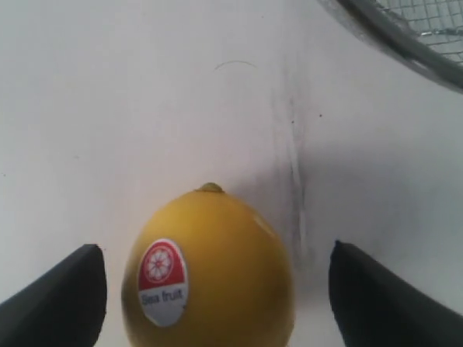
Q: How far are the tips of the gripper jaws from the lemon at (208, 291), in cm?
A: approx 1.4 cm
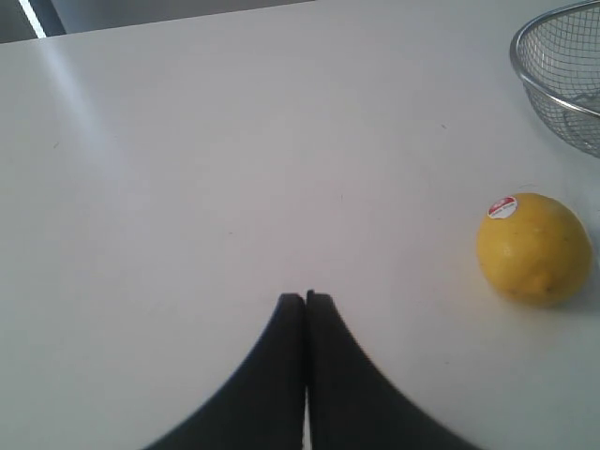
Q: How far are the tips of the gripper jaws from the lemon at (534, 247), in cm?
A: approx 17.2 cm
